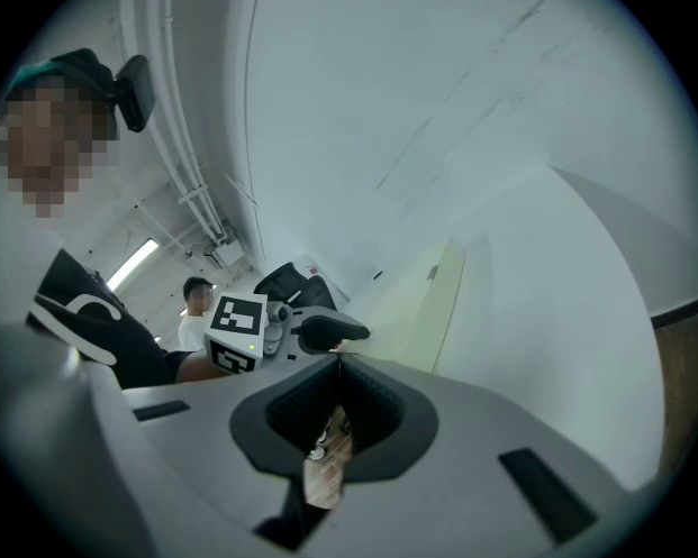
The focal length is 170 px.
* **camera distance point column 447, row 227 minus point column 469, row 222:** 120 mm
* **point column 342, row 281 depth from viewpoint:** 1520 mm
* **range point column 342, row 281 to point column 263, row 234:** 1508 mm
